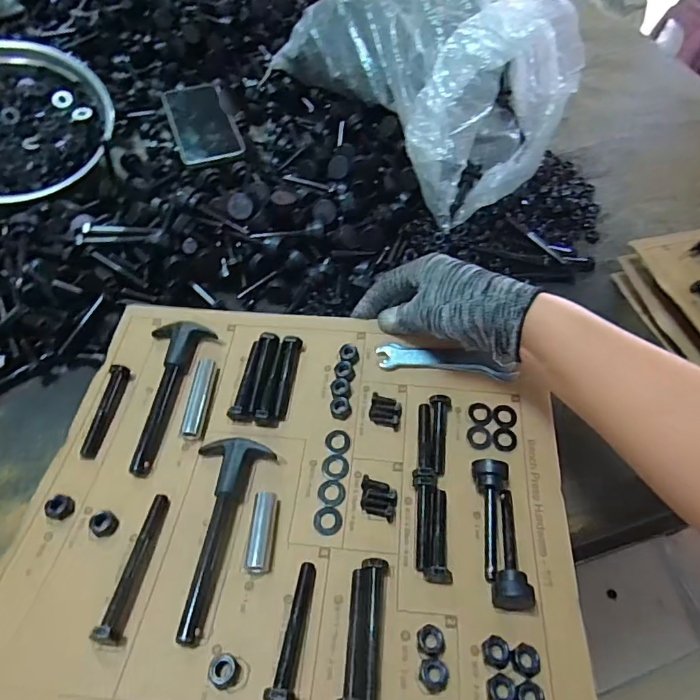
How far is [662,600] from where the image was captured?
101.3 centimetres

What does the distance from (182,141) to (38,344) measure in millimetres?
311

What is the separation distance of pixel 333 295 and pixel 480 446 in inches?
8.98

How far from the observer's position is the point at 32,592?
0.330 meters

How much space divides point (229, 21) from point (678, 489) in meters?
0.828

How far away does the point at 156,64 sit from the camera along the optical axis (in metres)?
0.750

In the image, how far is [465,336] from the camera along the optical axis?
1.237ft

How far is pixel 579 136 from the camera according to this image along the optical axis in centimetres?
73.1

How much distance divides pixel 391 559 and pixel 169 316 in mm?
285

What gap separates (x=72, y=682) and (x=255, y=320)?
0.278m

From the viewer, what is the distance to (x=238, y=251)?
0.530 meters

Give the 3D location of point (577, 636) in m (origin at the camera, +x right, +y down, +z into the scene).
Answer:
(0.142, 0.179, 0.314)

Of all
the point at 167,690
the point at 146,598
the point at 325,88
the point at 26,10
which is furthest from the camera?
the point at 26,10

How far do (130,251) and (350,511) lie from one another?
1.132ft

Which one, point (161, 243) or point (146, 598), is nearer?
point (146, 598)

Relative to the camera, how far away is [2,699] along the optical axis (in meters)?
0.292

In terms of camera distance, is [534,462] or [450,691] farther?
[534,462]

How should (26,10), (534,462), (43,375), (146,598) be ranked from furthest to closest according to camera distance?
(26,10) > (43,375) > (534,462) > (146,598)

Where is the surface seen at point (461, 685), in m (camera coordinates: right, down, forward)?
(0.066, 0.197, 0.299)

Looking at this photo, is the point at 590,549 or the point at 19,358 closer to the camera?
the point at 19,358

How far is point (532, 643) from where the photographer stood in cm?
31.1

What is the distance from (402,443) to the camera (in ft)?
1.287

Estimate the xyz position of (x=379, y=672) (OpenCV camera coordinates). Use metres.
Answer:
(0.018, 0.190, 0.302)
